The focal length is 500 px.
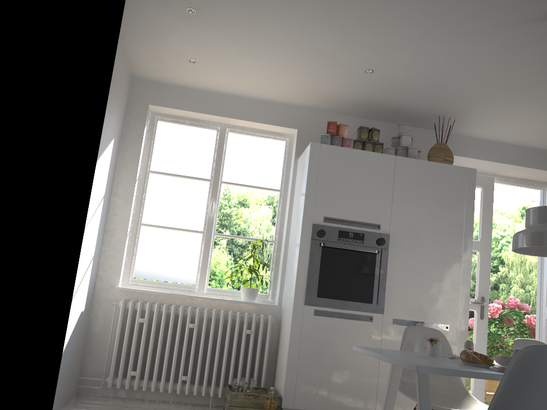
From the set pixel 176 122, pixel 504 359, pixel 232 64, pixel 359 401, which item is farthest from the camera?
pixel 176 122

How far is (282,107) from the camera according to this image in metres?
4.41

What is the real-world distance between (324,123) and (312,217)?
1.09 m

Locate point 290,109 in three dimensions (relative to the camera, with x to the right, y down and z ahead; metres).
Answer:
(0.15, -0.84, 4.42)

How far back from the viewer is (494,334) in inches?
228

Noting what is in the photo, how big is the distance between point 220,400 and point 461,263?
218 centimetres

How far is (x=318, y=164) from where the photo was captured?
12.6ft

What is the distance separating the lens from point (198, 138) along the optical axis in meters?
4.44

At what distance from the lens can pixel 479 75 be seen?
3520 mm

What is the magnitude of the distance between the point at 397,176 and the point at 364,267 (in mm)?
767

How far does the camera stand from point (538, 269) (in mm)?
4926

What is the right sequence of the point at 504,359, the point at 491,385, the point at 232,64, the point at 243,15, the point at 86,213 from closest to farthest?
1. the point at 504,359
2. the point at 86,213
3. the point at 243,15
4. the point at 232,64
5. the point at 491,385

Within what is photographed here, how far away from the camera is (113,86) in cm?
362

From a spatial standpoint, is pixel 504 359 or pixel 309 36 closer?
pixel 504 359

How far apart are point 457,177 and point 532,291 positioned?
420 inches

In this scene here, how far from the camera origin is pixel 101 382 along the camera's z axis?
12.1 ft

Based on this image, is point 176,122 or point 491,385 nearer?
point 176,122

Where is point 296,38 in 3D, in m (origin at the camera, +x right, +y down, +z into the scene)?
(0.15, -1.10, 3.34)

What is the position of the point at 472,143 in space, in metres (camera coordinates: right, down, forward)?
(1.84, -0.57, 4.62)

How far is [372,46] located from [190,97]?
168 centimetres

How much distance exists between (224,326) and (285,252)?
0.79 metres

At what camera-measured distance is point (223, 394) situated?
3799mm

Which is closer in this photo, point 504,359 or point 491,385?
point 504,359
